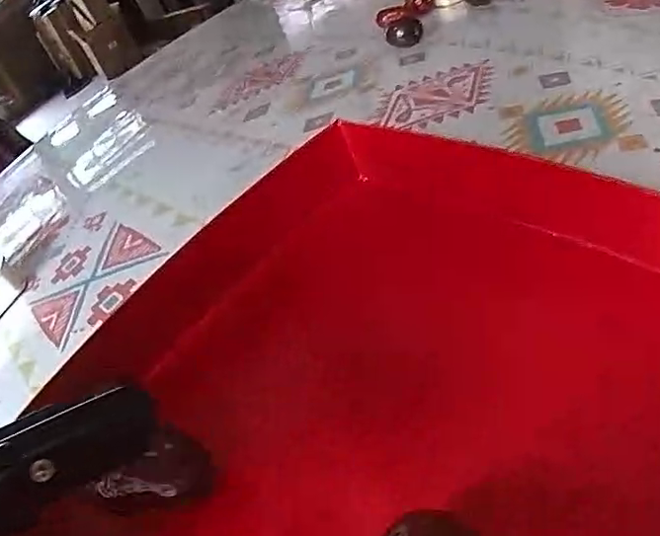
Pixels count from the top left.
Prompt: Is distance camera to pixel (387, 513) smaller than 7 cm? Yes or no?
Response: no

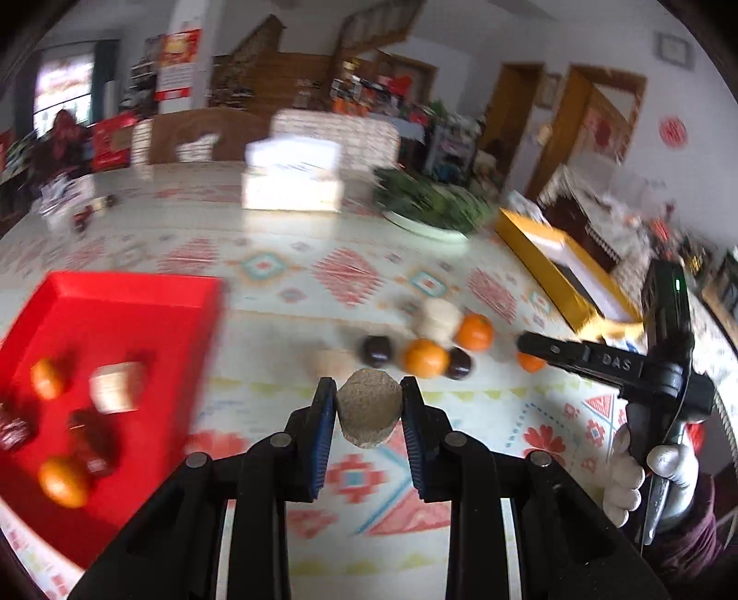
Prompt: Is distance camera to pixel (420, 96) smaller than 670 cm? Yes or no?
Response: yes

